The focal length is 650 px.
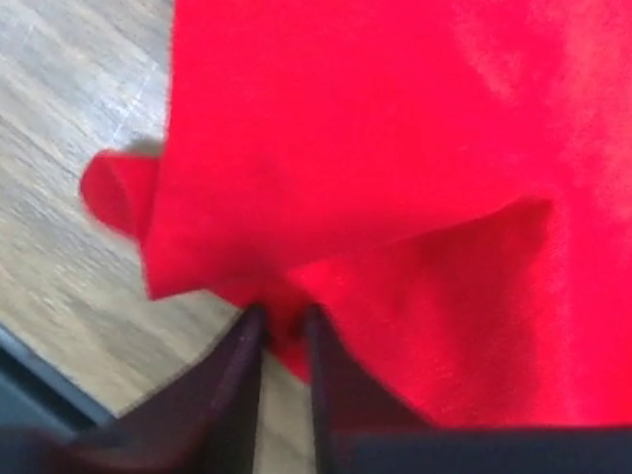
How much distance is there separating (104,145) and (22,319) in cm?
4.8

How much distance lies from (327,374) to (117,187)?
71 mm

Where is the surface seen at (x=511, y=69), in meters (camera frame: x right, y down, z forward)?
(0.041, -0.035, 0.135)

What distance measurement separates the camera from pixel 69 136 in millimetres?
144

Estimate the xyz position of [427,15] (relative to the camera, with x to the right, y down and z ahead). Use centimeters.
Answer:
(2.3, -4.5, 13.2)

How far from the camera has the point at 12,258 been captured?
15.0 cm

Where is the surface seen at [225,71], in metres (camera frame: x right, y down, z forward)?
(-0.019, -0.035, 0.138)

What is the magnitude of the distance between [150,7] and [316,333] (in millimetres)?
78

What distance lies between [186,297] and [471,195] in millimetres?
69

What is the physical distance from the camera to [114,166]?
5.54 inches

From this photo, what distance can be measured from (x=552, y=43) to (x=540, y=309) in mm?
57

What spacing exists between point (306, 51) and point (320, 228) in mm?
38

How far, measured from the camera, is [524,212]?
5.47 inches

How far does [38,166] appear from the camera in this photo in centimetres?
14.5

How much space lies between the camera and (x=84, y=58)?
140 mm

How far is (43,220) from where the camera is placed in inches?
5.84

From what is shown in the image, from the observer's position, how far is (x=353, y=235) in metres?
0.142

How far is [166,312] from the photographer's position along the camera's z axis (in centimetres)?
15.3
